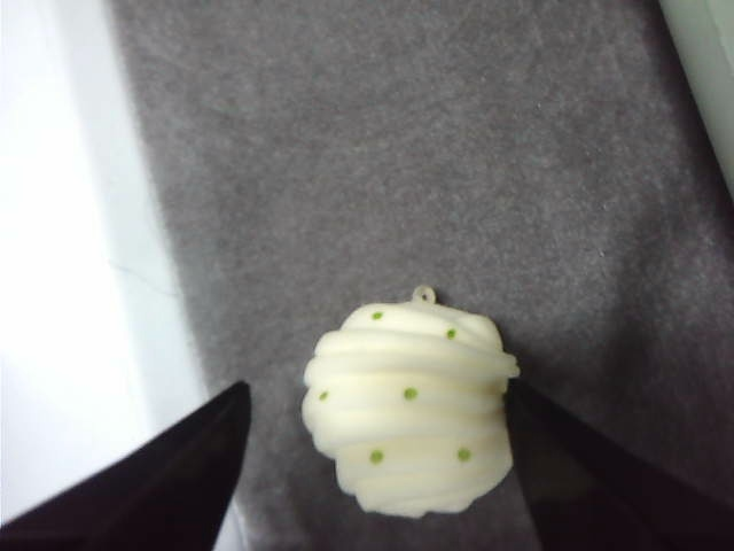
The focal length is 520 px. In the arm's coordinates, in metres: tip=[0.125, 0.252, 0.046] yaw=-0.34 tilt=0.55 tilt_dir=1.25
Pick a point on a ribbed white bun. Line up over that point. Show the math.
Ribbed white bun: at (407, 406)
Going straight down, the gripper lands at: (380, 397)
Gap right in the picture ≈ 0.007 m
Gap up in the picture ≈ -0.002 m
Picture right, in the arm's axes = (cos(yaw), sin(yaw)) = (cos(-0.34), sin(-0.34)) = (0.943, -0.333)
Picture up, in the arm's axes = (-sin(yaw), cos(yaw)) = (0.333, 0.943)
Move = gap right × picture right + gap up × picture up = 0.007 × (0.943, -0.333) + (-0.002) × (0.333, 0.943) = (0.006, -0.004) m
Goal = tip + move = (0.125, 0.252) + (0.006, -0.004) = (0.131, 0.248) m
Distance to move = √(0.006² + (-0.004)²) = 0.007 m
Lined up to begin with (within 0.02 m)? 0.007 < 0.02, so yes
